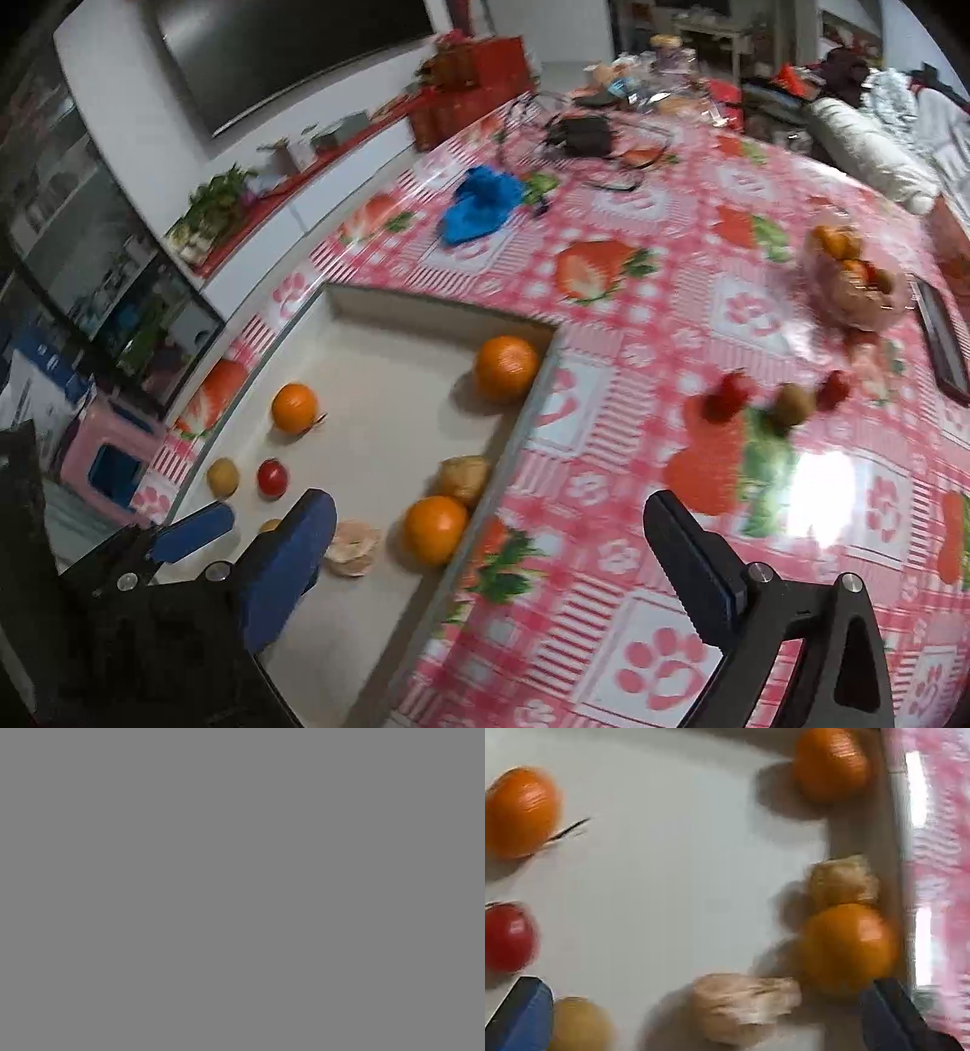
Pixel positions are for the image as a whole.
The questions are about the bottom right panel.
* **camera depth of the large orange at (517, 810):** 17.0 cm
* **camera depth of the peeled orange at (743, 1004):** 15.0 cm
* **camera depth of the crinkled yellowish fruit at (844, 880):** 18.9 cm
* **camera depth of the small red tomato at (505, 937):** 15.4 cm
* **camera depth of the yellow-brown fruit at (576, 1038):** 13.7 cm
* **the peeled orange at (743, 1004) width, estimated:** 3.0 cm
